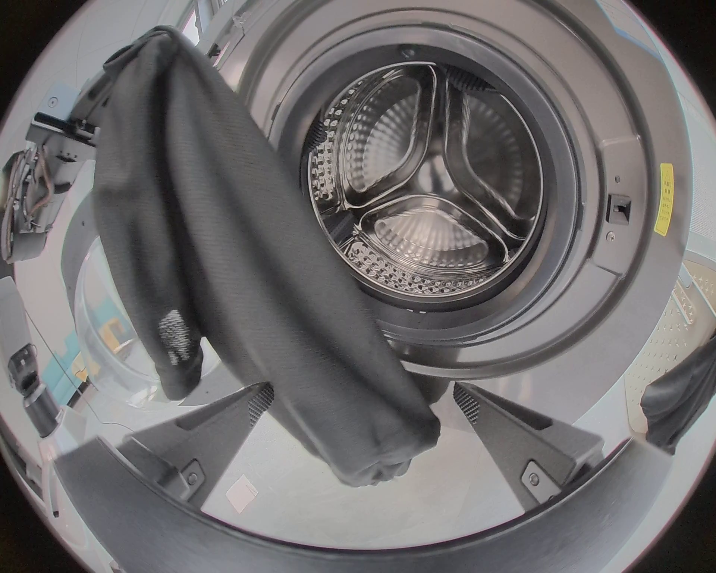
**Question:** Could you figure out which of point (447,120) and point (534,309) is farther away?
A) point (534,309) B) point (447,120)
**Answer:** B

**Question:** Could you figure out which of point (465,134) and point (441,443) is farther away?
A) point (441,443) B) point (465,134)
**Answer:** A

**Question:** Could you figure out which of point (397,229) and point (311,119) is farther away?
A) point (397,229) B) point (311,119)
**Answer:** A

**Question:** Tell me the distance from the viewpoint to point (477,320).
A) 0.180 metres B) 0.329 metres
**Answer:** A

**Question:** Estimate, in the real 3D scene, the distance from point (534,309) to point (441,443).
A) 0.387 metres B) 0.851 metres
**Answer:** A

